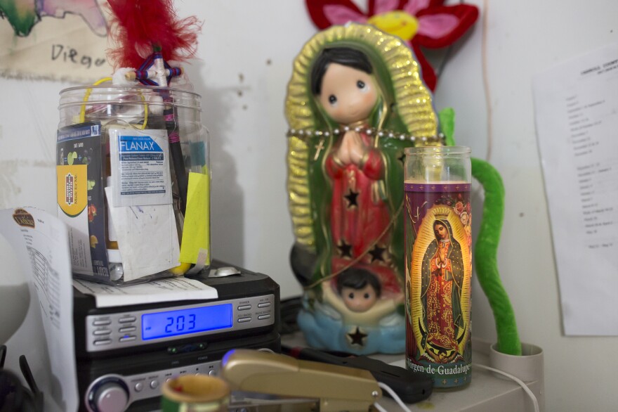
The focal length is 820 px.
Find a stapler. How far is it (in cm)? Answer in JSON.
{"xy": [300, 380], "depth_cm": 61.3}
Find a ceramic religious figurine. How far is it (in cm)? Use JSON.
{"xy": [353, 184], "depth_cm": 80.0}
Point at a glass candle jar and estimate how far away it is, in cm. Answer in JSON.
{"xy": [437, 262], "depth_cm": 69.2}
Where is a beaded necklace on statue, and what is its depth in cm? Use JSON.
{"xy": [366, 131], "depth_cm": 80.1}
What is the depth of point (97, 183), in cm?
66.7
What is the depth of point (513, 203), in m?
0.865
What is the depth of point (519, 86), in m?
0.860
